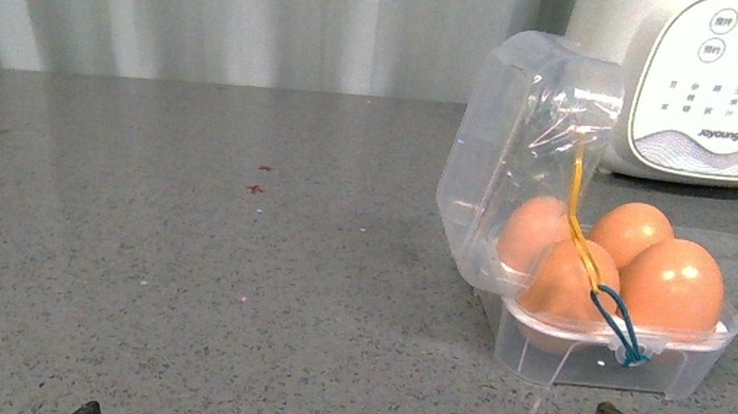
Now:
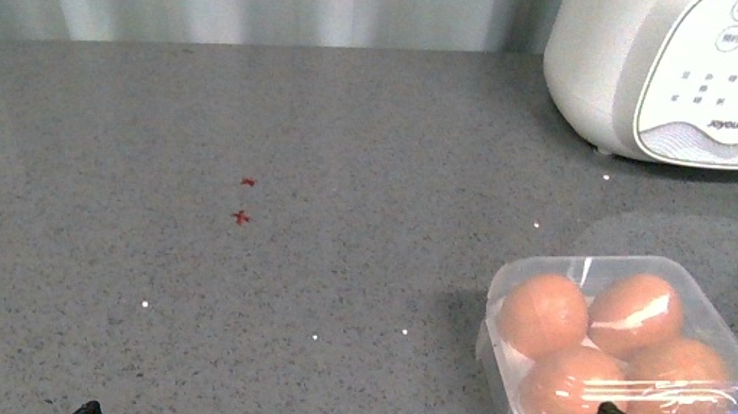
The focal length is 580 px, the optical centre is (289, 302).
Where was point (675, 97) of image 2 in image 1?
[665, 106]
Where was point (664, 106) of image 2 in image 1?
[656, 114]
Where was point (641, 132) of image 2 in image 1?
[636, 140]
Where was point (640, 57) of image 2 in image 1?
[632, 70]
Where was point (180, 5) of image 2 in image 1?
[217, 48]
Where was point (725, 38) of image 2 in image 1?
[707, 49]
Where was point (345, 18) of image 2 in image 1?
[366, 66]
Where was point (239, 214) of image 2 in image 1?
[254, 187]
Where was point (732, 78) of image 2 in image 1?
[717, 88]
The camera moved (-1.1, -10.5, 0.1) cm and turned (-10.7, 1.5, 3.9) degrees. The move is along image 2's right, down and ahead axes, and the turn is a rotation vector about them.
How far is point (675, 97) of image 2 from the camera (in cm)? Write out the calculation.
Match in image 1: (665, 106)
Lens distortion: small
With the camera's turn undone = (665, 106) rotated by (10.7, -1.5, -3.9) degrees = (658, -47)
Disparity in y = -47 − 97 = -144 px
Pixels from centre = -47 − 302 = -349 px
Depth = (focal length × move down − pixels from centre × move ahead) ÷ disparity = (580 × (-10.5) − (-349) × 0.1) ÷ (-144) = (-6090 − (-34.9)) ÷ (-144) = -6055.1 ÷ (-144) = 42.0 cm
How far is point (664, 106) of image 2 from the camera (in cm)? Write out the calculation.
Match in image 1: (656, 114)
Lens distortion: small
With the camera's turn undone = (656, 114) rotated by (10.7, -1.5, -3.9) degrees = (648, -37)
Disparity in y = -37 − 106 = -143 px
Pixels from centre = -37 − 302 = -339 px
Depth = (focal length × move down − pixels from centre × move ahead) ÷ disparity = (580 × (-10.5) − (-339) × 0.1) ÷ (-143) = (-6090 − (-33.9)) ÷ (-143) = -6056.1 ÷ (-143) = 42.4 cm
